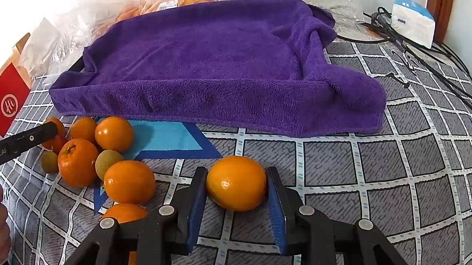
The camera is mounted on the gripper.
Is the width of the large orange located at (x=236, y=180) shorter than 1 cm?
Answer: no
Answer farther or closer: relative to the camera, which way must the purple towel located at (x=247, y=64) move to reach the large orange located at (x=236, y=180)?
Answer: closer
